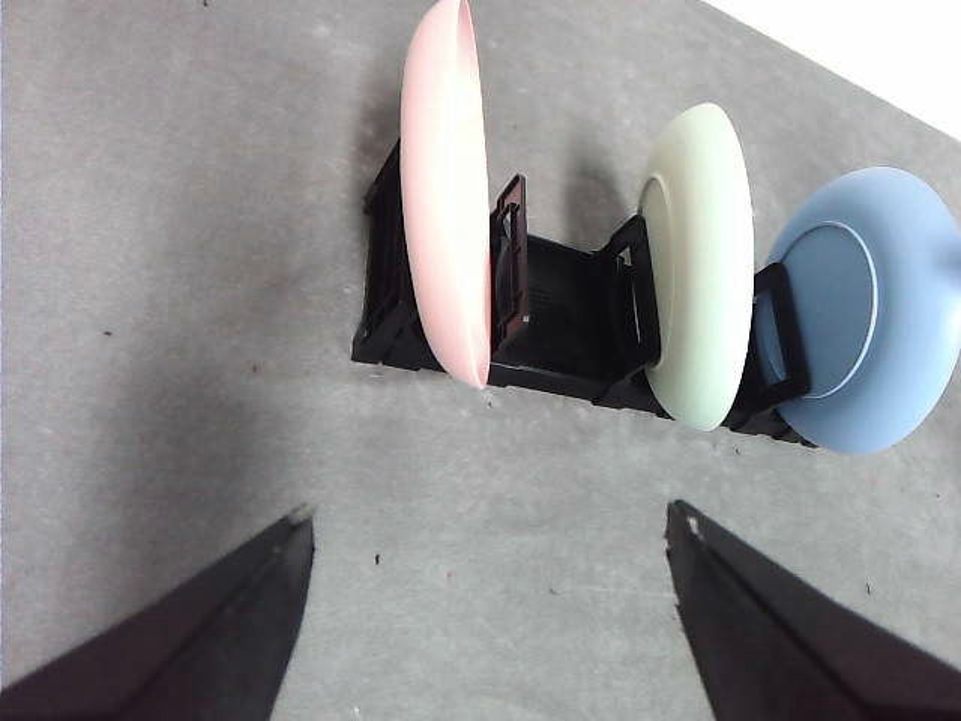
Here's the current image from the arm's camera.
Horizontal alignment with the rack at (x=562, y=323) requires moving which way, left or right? right
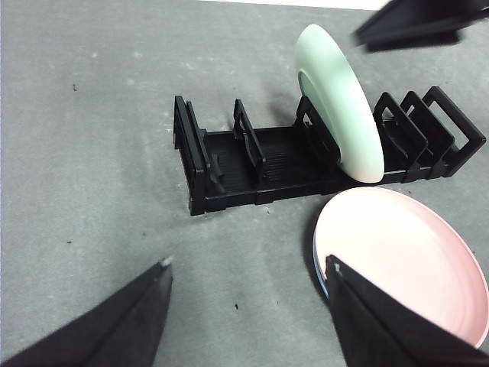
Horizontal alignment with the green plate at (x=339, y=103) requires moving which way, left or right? right
